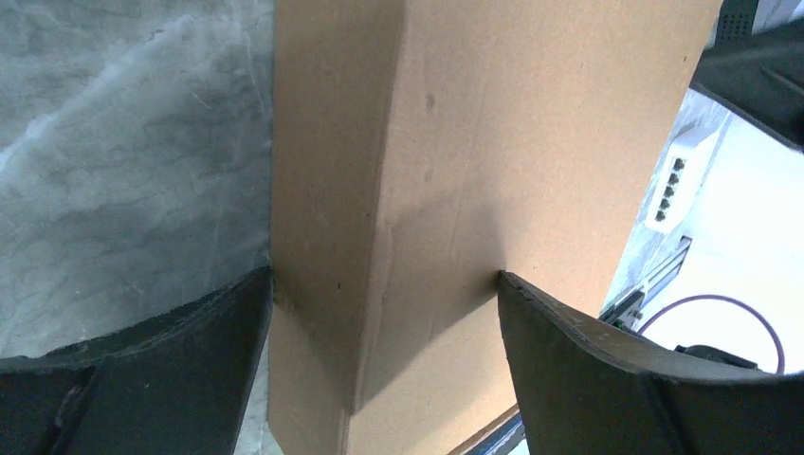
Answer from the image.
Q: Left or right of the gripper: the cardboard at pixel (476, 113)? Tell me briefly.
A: I'd say right.
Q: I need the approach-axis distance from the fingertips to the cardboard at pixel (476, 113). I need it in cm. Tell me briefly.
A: 1.1 centimetres in the pointing direction.
